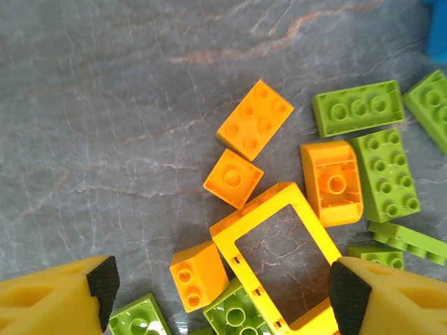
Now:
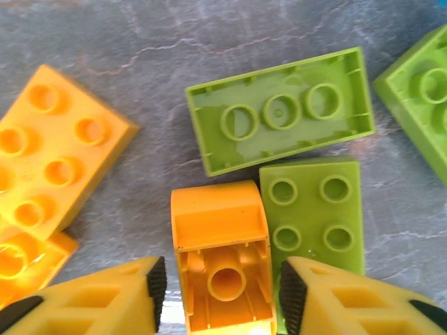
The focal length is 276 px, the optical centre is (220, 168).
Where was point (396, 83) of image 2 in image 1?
[413, 96]
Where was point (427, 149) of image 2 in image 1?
[432, 130]
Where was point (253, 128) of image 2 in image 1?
[345, 115]
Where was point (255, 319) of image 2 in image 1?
[352, 203]
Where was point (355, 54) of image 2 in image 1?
[393, 83]
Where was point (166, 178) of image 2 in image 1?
[297, 140]
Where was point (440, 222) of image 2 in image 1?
[442, 174]
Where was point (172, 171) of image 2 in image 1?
[300, 137]
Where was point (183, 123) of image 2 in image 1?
[306, 113]
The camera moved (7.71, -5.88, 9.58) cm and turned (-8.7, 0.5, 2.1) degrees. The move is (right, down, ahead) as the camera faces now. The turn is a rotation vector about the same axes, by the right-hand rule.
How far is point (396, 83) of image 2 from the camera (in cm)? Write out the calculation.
Match in image 1: (413, 96)
Lens distortion: small
With the camera's turn undone = (413, 96) rotated by (8.7, -0.5, -2.1) degrees = (416, 42)
Parallax in y = 42 - 83 = -41 px
Pixels from centre = 42 - 168 = -126 px
Depth = (focal length × move down - pixels from centre × move ahead) / parallax = (276 × (-5.88) - (-126) × 9.58) / (-41) = (-1622.88 - (-1207.08)) / (-41) = -415.8 / (-41) = 10.1 cm
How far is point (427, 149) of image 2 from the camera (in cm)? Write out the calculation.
Match in image 1: (432, 130)
Lens distortion: small
With the camera's turn undone = (432, 130) rotated by (8.7, -0.5, -2.1) degrees = (433, 78)
Parallax in y = 78 - 149 = -71 px
Pixels from centre = 78 - 168 = -90 px
Depth = (focal length × move down - pixels from centre × move ahead) / parallax = (276 × (-5.88) - (-90) × 9.58) / (-71) = (-1622.88 - (-862.2)) / (-71) = -760.68 / (-71) = 10.7 cm
